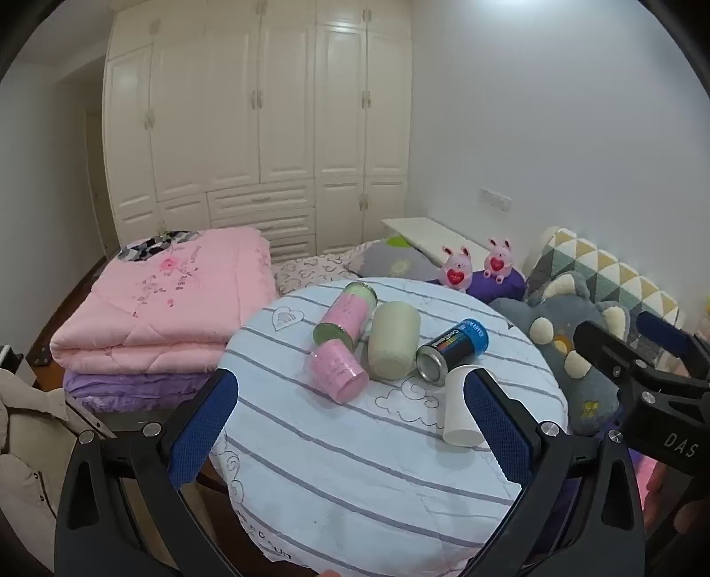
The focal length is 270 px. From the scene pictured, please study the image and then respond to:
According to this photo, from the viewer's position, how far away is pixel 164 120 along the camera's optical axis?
127.1 cm

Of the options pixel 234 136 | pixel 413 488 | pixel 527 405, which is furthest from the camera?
pixel 234 136

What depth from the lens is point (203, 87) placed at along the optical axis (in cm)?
126.2

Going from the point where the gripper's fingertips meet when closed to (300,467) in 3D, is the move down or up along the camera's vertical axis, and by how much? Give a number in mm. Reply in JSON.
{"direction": "down", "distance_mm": 163}

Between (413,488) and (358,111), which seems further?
(358,111)

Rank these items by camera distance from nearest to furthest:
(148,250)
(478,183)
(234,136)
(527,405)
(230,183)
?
(527,405), (148,250), (478,183), (234,136), (230,183)

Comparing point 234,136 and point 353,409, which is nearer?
point 353,409

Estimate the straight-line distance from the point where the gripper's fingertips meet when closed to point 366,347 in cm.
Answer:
31.8

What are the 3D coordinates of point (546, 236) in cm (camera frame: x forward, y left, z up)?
(91.6, -83.3, 23.3)

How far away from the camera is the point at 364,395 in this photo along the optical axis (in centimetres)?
35.9

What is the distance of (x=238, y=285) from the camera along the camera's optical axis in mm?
974

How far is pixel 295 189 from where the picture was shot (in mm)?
1888

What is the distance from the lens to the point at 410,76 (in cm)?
165.5

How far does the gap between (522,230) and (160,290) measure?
1.667m

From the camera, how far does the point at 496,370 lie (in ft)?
1.265

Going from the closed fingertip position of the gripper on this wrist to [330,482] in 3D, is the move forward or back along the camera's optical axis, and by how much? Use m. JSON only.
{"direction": "forward", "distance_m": 0.115}

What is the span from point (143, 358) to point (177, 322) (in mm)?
190

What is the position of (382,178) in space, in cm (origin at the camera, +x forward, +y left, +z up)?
(206.6, -27.4, 91.6)

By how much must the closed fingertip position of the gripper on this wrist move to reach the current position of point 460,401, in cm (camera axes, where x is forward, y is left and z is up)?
(15.4, -13.2, -9.4)

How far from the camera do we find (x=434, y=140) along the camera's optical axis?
1.674 m

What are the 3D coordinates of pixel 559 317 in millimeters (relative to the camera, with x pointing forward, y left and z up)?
(707, -697, -84)

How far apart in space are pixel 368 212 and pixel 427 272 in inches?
43.43

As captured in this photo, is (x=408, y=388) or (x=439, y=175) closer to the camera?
(x=408, y=388)

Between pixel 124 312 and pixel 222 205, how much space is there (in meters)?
1.244

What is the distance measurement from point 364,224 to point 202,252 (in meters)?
1.396

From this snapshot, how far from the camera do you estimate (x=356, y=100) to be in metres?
1.671

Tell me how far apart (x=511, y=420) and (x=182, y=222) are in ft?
6.939
